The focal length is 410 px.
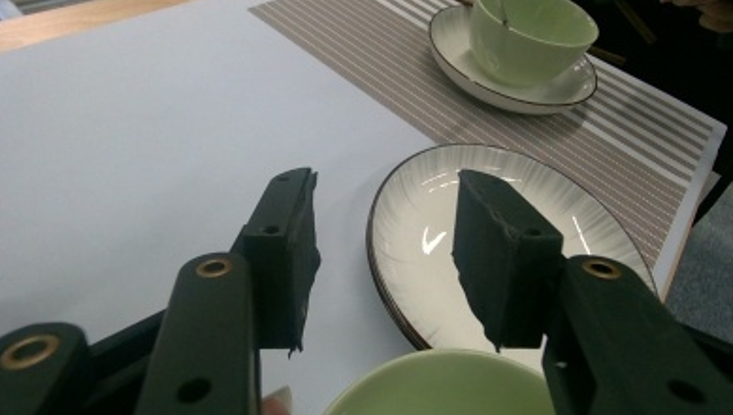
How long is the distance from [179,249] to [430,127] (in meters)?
0.232

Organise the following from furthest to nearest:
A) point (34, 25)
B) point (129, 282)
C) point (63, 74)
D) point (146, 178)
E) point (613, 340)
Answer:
1. point (34, 25)
2. point (63, 74)
3. point (146, 178)
4. point (129, 282)
5. point (613, 340)

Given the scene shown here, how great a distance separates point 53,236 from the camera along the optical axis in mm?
240

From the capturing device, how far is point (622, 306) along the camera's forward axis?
63mm

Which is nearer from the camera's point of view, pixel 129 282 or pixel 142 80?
pixel 129 282

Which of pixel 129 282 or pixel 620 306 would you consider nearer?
pixel 620 306

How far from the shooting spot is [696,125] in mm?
456

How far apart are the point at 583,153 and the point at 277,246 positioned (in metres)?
0.384

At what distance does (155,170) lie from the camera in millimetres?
284

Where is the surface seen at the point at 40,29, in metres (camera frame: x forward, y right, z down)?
(0.377, -0.307, -0.168)

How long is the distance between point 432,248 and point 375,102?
0.543ft

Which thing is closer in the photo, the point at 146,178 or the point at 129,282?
the point at 129,282

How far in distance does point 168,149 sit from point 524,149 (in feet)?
0.982

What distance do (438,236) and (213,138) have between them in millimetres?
185

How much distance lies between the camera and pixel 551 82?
0.427 m

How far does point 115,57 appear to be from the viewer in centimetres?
34.9

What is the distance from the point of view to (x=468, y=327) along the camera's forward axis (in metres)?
0.242

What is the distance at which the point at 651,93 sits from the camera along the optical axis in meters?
0.482

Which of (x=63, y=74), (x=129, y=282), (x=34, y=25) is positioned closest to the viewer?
(x=129, y=282)

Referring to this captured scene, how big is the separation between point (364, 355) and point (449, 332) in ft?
0.165

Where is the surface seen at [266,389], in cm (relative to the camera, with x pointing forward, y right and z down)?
(21.1, -5.2, 9.5)

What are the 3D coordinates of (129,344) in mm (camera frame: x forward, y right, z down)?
(70, -41, 24)

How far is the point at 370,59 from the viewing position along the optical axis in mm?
418
